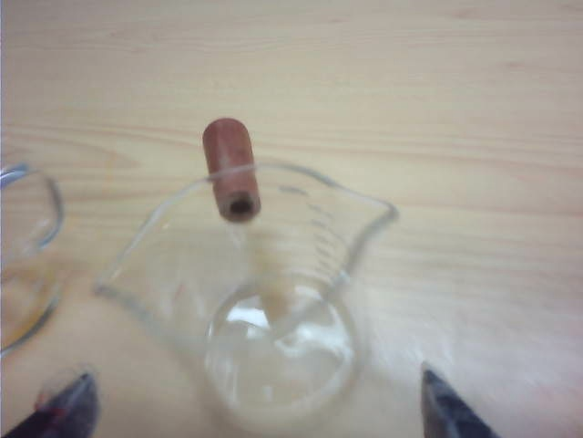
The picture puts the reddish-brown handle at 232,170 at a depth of 5.6 inches.
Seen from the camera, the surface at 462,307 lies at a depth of 5.5 inches.
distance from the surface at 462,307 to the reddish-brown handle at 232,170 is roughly 3.6 inches
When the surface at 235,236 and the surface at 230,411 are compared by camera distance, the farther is the surface at 235,236.
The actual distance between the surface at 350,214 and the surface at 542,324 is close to 3.1 inches.
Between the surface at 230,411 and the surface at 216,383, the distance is 0.4 inches.
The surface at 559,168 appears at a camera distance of 6.9 inches.
